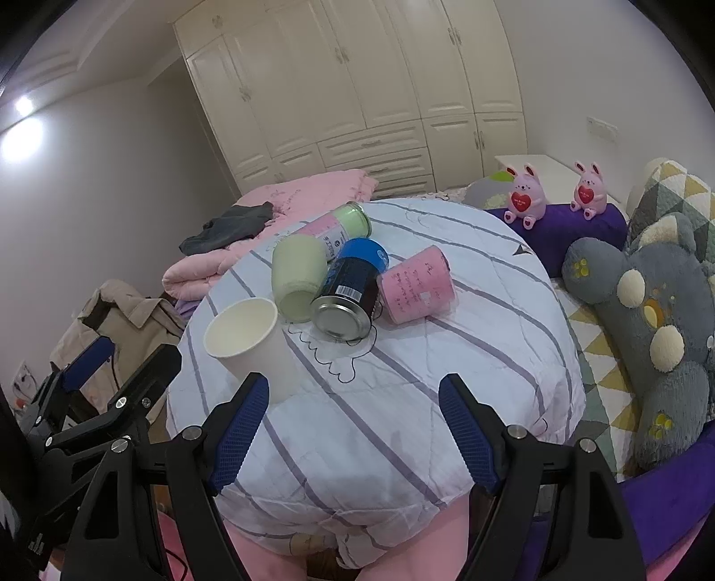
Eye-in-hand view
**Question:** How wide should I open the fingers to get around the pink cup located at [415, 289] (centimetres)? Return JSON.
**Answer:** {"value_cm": 6.9}

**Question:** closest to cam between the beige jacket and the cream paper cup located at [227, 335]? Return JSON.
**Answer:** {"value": "cream paper cup"}

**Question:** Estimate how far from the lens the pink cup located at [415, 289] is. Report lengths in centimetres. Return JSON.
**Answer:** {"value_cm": 25.1}

